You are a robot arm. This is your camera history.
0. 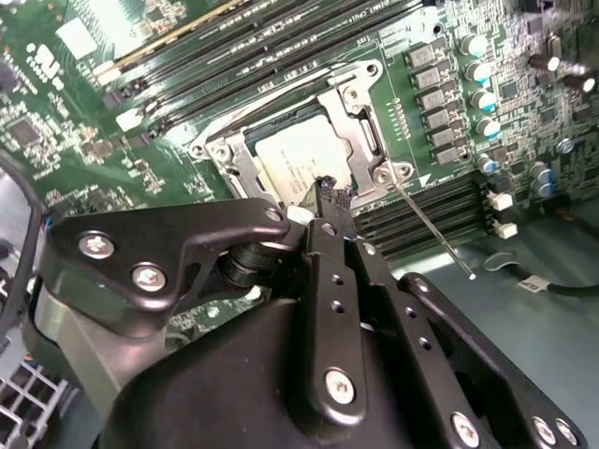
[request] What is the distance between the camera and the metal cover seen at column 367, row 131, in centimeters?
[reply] 18.2 centimetres
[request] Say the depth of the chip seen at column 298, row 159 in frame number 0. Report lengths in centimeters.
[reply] 18.6 centimetres
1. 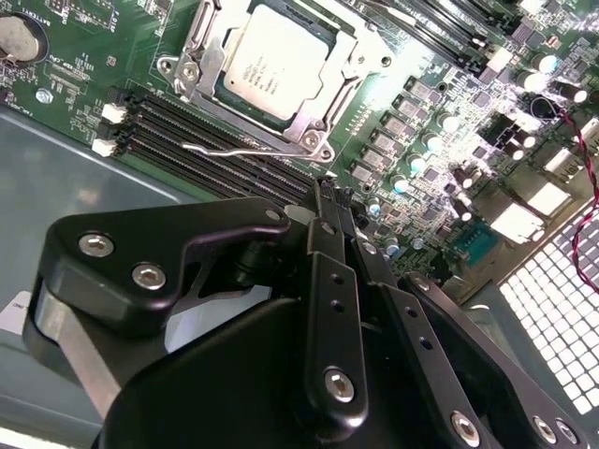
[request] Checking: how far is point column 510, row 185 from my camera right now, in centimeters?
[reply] 20.5 centimetres
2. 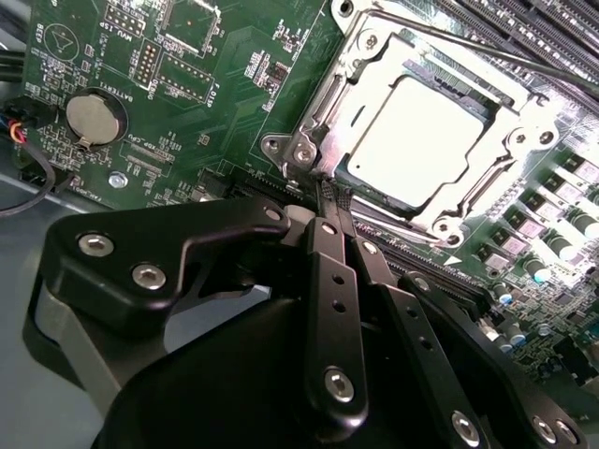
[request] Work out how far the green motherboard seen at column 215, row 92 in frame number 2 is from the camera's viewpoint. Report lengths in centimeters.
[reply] 14.1 centimetres
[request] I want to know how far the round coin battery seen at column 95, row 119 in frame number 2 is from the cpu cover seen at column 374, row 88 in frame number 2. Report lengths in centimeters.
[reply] 10.5 centimetres
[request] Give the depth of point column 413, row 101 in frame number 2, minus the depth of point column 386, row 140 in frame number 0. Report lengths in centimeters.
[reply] -5.6 centimetres
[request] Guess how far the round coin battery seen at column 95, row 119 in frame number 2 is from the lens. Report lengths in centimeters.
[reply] 14.1 centimetres
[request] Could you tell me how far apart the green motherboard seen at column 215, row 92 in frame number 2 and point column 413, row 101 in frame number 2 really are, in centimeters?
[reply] 7.4 centimetres
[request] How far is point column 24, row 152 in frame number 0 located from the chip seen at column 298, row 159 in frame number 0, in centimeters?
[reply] 14.1 centimetres
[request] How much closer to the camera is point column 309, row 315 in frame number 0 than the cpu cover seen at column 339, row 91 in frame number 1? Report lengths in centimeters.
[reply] 10.6 centimetres
